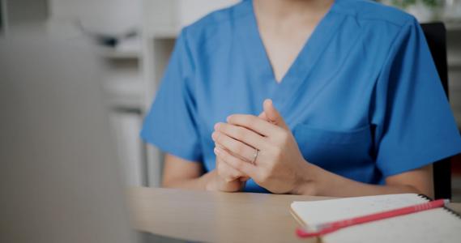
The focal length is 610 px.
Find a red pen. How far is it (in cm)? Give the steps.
Location: (366, 219)
Opposite edges: (296, 233), (449, 201)
Size in the image = √((449 - 296)² + (233 - 201)²) = 156 px
True size ≈ 15.0 cm
Depth = focal length × true size / size in the image = 610 × 15.0 / 156 = 58.7 cm
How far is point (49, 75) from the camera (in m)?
0.430
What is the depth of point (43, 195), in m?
0.442
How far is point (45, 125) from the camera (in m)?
0.434
